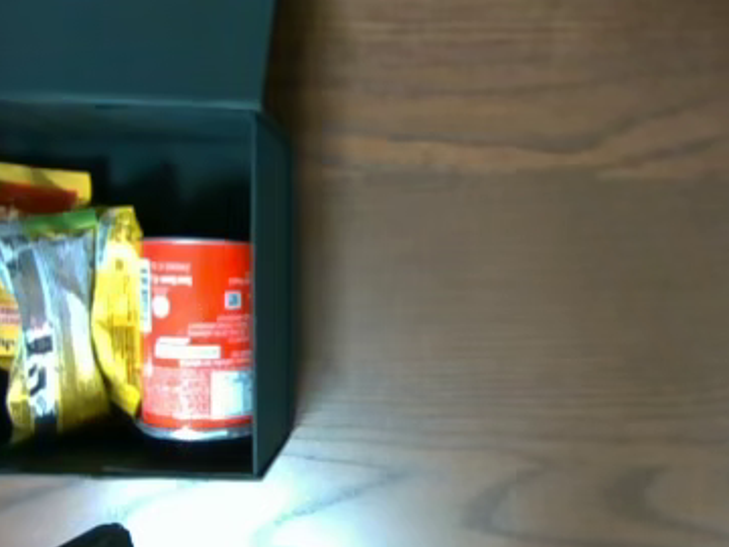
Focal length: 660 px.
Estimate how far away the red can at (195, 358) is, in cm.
33.7
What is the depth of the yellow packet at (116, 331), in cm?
36.2
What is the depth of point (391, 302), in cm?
40.0
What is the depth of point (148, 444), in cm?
37.8
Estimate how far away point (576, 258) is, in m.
0.401
